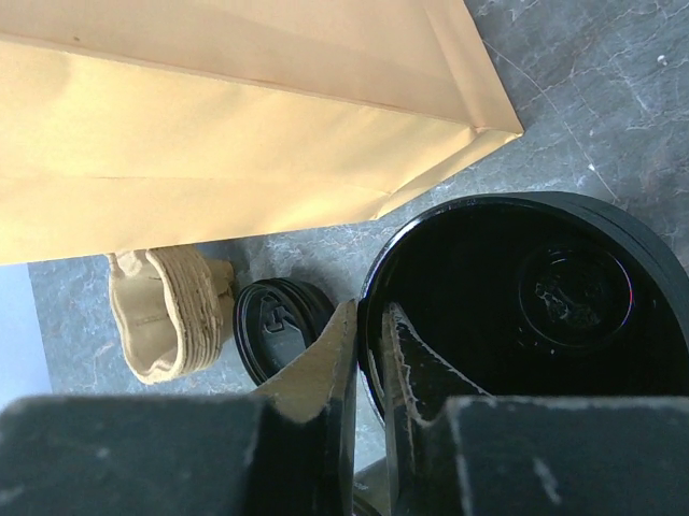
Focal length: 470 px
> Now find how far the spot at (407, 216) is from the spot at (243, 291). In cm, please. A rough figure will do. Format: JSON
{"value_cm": 14}
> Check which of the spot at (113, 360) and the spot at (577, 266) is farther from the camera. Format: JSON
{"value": "spot at (113, 360)"}
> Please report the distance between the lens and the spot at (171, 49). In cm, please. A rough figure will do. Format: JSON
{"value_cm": 10}
